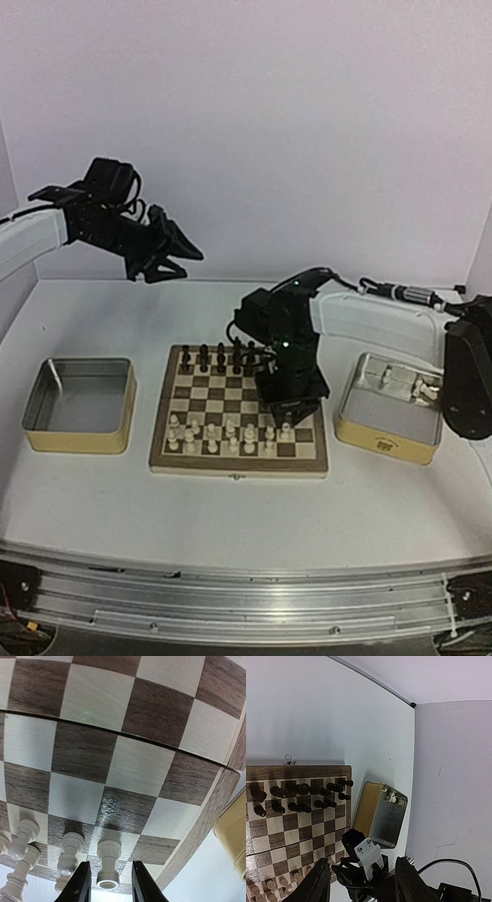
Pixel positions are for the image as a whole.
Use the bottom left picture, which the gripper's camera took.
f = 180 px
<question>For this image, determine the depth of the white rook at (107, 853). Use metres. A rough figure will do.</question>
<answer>0.10</answer>
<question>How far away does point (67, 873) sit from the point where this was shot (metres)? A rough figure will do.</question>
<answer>0.09</answer>
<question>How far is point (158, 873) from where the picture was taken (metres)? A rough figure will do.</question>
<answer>0.13</answer>
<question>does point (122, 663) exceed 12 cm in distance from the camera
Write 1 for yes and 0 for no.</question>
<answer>0</answer>
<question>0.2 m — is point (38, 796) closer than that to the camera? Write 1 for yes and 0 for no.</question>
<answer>1</answer>
